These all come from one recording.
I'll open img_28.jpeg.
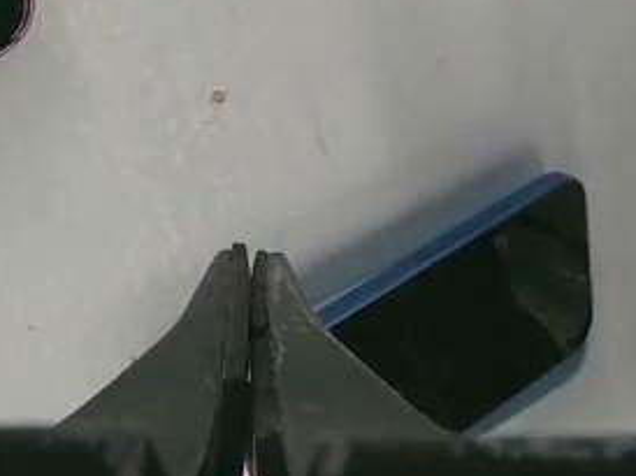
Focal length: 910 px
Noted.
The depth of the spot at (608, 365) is 0.373 m.
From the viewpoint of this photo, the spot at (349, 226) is 0.271 m away.
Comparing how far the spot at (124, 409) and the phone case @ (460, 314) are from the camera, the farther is the phone case @ (460, 314).
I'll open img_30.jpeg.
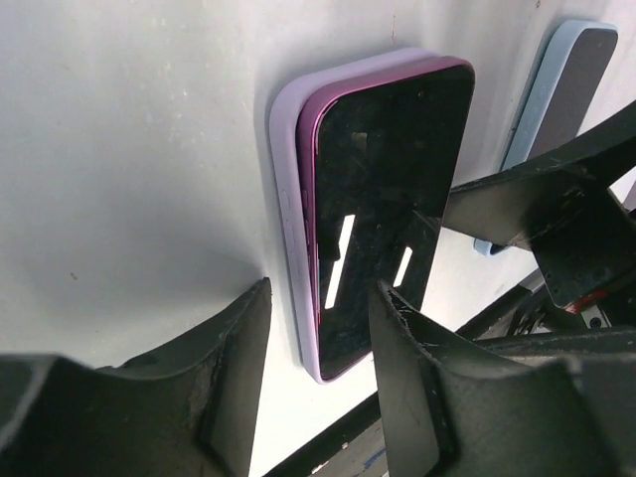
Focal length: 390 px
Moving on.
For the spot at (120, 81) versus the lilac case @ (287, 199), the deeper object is the lilac case @ (287, 199).
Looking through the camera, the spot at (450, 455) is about 0.062 m away.
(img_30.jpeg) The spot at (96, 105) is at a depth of 0.088 m.
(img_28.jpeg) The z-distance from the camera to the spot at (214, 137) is 0.234 m.
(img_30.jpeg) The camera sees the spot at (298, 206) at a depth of 0.128 m.
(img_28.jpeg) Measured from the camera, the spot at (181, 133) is 0.229 m away.
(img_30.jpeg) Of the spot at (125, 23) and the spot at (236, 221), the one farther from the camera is the spot at (236, 221).
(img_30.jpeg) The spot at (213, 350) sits 0.081 m from the camera.
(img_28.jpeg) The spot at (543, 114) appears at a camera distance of 0.303 m.
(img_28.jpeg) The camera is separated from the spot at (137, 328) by 0.241 m.
